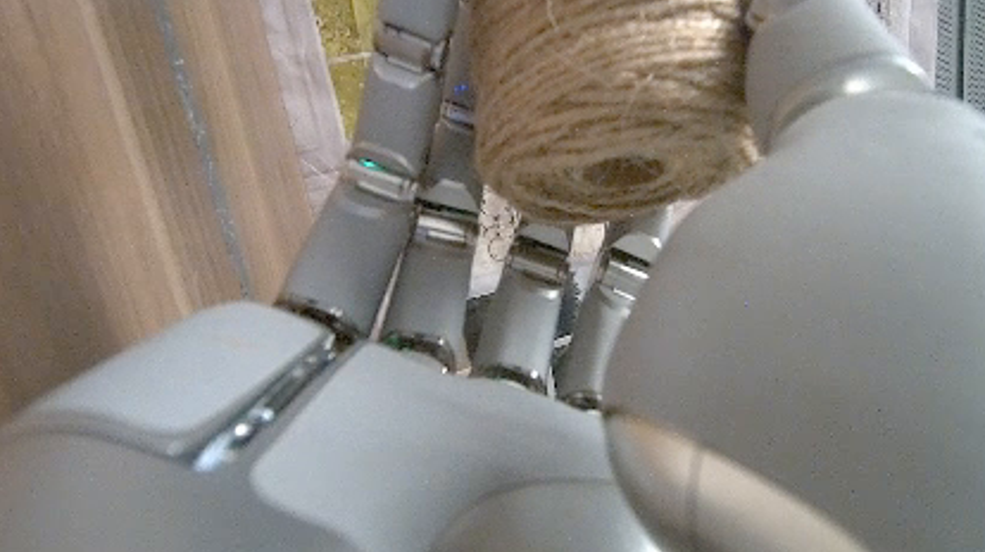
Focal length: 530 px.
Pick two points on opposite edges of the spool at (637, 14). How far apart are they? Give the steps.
True span ≈ 5.3 cm
Edges: (467, 14), (741, 14)
Span in the image = 741 - 467 = 274 px
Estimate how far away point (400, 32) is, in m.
0.10
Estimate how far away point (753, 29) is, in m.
0.09
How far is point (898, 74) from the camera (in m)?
0.07
